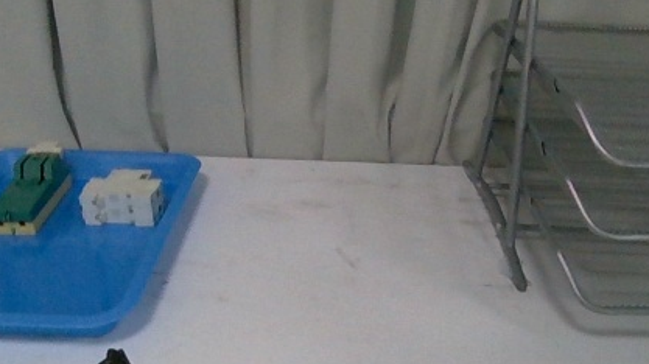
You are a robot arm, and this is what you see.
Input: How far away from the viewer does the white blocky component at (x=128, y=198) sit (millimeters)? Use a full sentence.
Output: From where the picture was taken, the white blocky component at (x=128, y=198) is about 651 millimeters away.
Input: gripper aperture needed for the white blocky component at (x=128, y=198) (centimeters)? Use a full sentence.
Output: The white blocky component at (x=128, y=198) is roughly 8.6 centimeters across.
